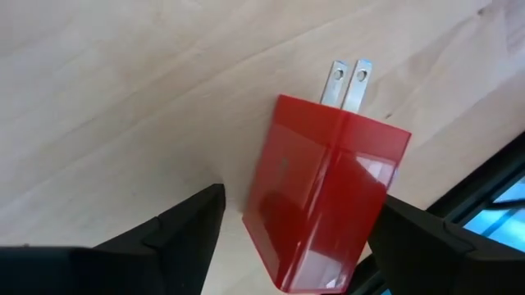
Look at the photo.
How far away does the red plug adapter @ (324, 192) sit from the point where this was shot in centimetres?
The depth is 7.5 centimetres.

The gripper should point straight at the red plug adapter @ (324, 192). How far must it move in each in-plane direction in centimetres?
Correction is 0.7 centimetres to the right and 1.8 centimetres up.

